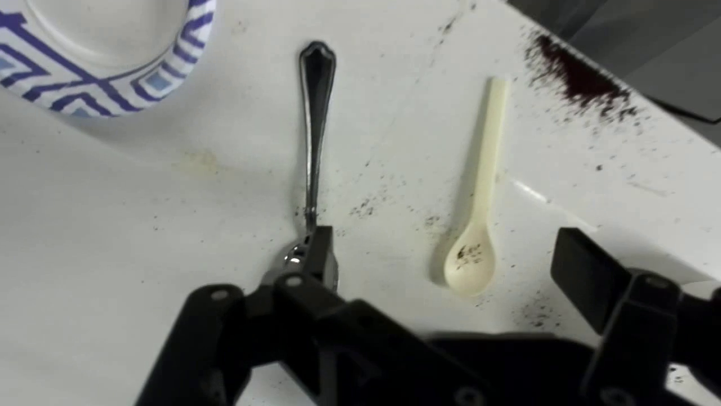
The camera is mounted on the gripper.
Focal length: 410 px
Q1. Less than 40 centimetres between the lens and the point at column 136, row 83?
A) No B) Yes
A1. B

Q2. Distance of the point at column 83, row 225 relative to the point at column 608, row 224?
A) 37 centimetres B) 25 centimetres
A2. A

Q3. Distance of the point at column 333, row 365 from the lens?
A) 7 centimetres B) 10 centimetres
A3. B

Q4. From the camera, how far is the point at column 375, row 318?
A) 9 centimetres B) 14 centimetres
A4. A

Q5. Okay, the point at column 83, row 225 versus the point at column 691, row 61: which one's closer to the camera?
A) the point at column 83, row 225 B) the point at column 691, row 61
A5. A

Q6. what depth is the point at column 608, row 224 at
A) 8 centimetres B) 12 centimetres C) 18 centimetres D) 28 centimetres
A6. D

